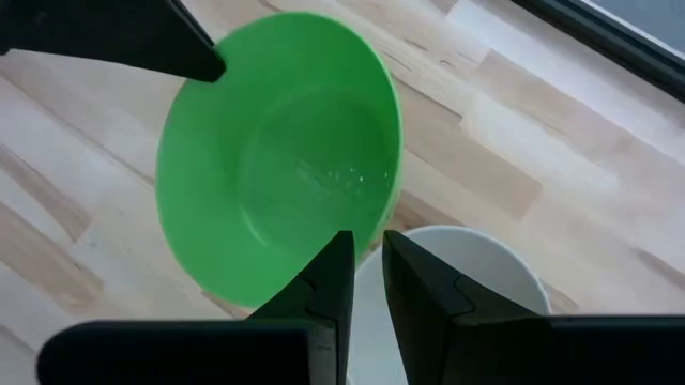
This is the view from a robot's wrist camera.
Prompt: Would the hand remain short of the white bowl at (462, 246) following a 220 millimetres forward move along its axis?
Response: no

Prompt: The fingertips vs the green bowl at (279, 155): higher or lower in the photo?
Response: lower

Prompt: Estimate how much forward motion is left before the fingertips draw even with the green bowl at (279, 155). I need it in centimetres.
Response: 8.2 centimetres

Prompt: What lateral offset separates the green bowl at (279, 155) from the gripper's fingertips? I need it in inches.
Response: 1.7 inches left

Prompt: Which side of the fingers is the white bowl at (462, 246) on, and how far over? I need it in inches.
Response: 3.2 inches right

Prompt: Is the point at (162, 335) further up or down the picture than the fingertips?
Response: down

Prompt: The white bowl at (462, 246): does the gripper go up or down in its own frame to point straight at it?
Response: down

